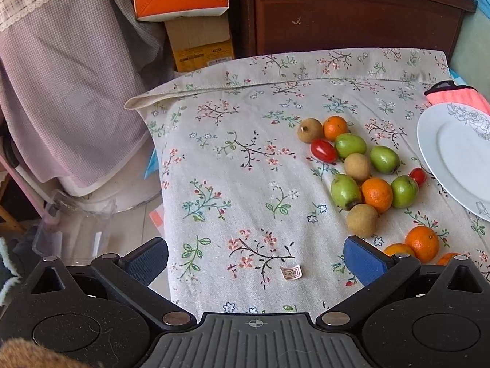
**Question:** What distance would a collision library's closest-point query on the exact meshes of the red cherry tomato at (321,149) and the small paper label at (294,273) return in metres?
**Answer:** 0.117

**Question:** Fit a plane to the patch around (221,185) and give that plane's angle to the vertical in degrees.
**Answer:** 90

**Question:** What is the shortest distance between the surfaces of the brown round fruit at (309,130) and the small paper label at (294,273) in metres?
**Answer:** 0.140

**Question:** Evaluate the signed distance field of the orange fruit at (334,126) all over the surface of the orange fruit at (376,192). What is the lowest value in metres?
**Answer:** 0.072

